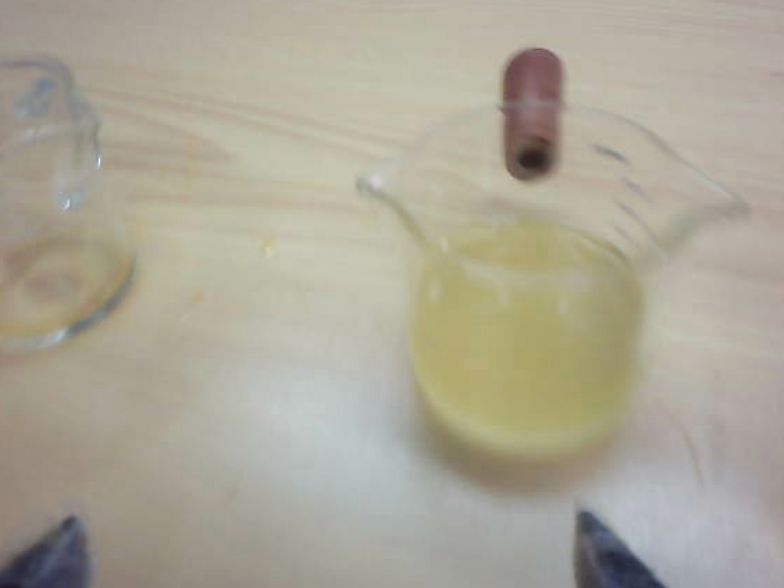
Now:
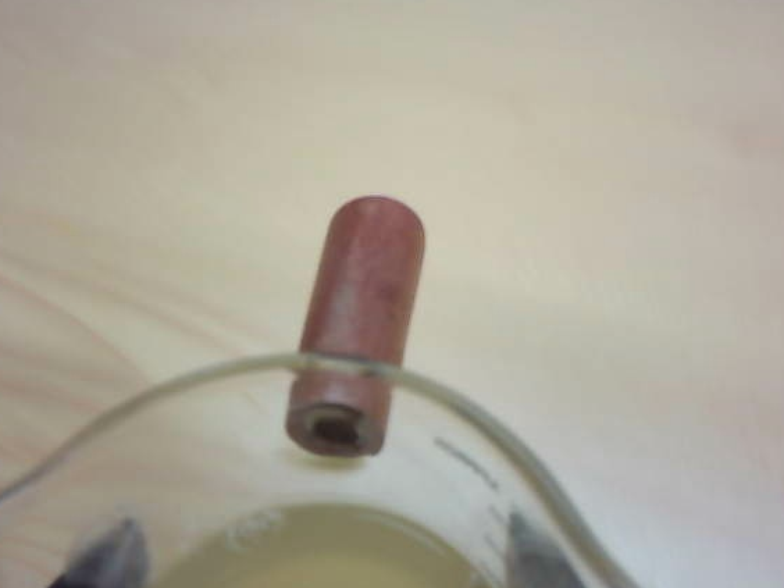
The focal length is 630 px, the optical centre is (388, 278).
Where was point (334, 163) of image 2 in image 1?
[356, 31]
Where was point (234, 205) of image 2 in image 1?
[277, 62]
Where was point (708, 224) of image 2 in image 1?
[664, 53]
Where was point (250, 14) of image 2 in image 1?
out of view
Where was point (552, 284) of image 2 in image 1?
hidden
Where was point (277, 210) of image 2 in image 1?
[313, 64]
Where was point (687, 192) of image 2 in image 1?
[648, 35]
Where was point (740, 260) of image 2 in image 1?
[689, 74]
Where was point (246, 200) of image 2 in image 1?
[286, 59]
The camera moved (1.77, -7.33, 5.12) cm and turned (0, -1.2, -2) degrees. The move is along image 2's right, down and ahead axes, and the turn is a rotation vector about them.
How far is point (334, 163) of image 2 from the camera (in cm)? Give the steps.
Same point in image 1: (356, 31)
Lens distortion: small
Corrected for the turn = (356, 31) rotated by (0, 1.2, 2) degrees = (378, 30)
Disparity in y = 30 - 163 = -133 px
Pixels from centre = 30 - 278 = -248 px
Depth = (focal length × move down - pixels from centre × move ahead) / disparity = (630 × (-7.33) - (-248) × 5.12) / (-133) = (-4617.9 - (-1269.76)) / (-133) = -3348.14 / (-133) = 25.2 cm
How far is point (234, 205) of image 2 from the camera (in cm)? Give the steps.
Same point in image 1: (277, 62)
Lens distortion: small
Corrected for the turn = (277, 62) rotated by (0, 1.2, 2) degrees = (298, 59)
Disparity in y = 59 - 205 = -146 px
Pixels from centre = 59 - 278 = -219 px
Depth = (focal length × move down - pixels from centre × move ahead) / disparity = (630 × (-7.33) - (-219) × 5.12) / (-146) = (-4617.9 - (-1121.28)) / (-146) = -3496.62 / (-146) = 23.9 cm
